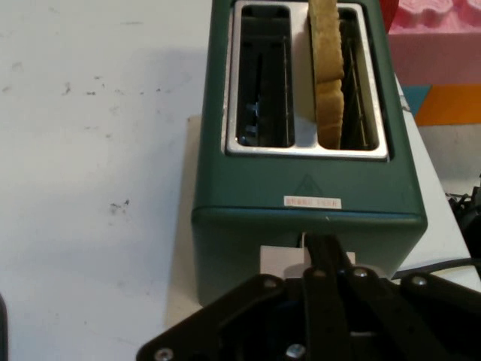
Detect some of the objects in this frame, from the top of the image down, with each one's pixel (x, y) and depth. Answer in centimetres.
bread slice: [325, 22]; 24.6 cm
pink foam block: [435, 42]; 94.5 cm
bread slice: [329, 96]; 25.9 cm
orange box: [456, 104]; 111.7 cm
green toaster: [264, 177]; 24.7 cm

